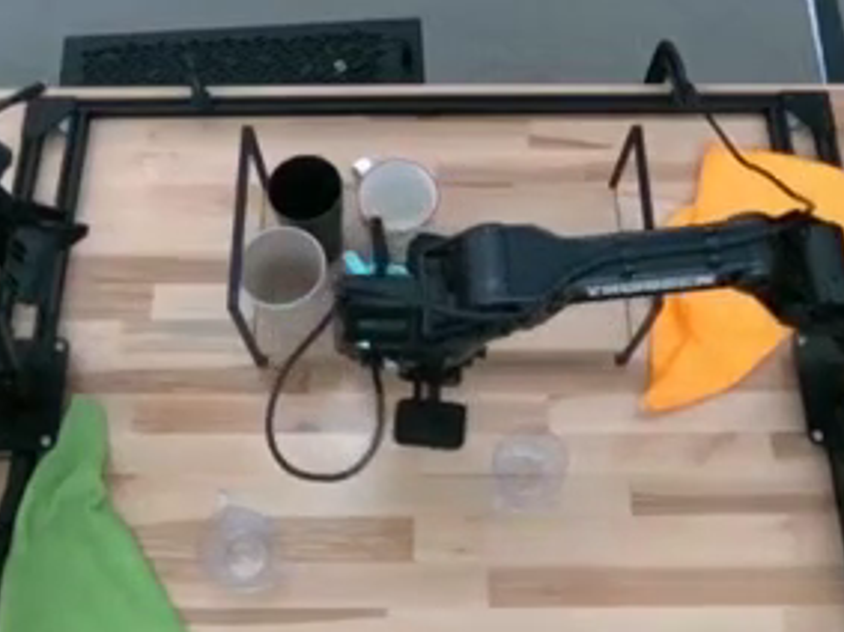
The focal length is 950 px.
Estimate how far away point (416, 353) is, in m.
0.79
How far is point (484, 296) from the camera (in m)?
0.66
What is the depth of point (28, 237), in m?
0.72
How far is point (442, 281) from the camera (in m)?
0.71
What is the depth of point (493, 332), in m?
0.67
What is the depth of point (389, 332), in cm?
71.6
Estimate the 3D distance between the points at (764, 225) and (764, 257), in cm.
2.7
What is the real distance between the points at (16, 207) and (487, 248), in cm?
41.4
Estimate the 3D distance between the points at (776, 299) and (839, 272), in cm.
5.8
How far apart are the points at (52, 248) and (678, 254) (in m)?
0.46
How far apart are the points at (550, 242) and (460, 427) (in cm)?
21.3
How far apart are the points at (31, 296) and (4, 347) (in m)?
0.24
